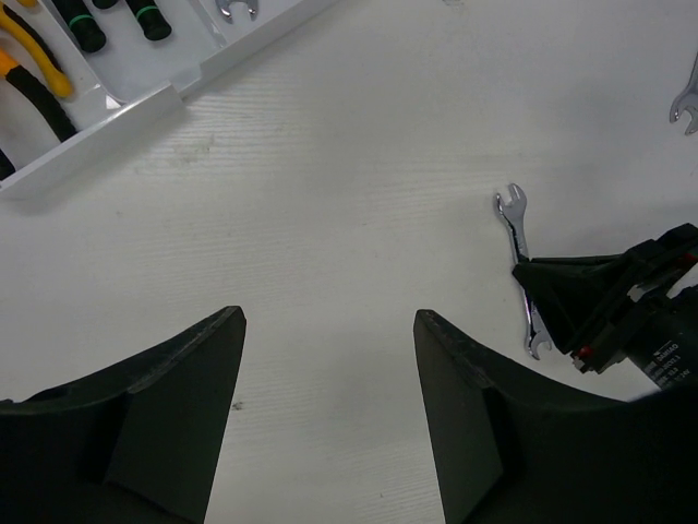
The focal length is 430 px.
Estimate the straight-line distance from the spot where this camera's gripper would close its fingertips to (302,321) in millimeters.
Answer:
180

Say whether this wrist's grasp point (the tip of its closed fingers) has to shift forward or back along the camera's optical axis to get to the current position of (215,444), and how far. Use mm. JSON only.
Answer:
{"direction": "back", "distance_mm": 30}

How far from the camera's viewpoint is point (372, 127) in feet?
1.061

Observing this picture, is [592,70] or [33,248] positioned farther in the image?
[592,70]

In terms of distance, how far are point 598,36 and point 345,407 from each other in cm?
37.1

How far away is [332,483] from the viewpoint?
0.342 metres

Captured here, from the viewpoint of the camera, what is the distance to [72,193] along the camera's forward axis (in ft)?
0.946

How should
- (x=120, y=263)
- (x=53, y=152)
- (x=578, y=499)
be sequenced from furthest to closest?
(x=120, y=263) → (x=53, y=152) → (x=578, y=499)

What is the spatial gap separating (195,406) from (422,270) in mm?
259

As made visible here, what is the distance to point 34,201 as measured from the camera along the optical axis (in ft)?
0.933

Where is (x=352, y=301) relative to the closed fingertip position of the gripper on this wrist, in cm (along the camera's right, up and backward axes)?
(1.2, -0.9, -18.3)

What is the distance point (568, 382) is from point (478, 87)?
26.4 cm

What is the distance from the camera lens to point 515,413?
6.4 cm

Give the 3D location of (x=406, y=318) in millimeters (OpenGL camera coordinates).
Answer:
(49, -39, -342)

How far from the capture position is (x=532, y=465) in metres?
0.059

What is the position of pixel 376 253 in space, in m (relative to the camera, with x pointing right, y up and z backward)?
(0.025, 0.012, -0.333)

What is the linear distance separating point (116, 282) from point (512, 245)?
30.7 centimetres

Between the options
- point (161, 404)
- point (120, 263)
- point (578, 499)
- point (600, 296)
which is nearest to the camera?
point (578, 499)

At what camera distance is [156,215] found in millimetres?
300

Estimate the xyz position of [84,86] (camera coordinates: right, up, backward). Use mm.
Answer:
(-172, 121, -279)

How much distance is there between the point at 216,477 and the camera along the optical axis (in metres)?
0.324

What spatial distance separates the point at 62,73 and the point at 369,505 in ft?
1.268

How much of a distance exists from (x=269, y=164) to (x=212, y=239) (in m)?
0.069

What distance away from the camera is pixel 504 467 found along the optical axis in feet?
0.224

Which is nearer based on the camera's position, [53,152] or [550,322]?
[53,152]

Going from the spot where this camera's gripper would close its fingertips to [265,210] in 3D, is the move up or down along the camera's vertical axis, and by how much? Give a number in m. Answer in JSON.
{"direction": "up", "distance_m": 0.060}

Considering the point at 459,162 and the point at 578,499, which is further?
the point at 459,162
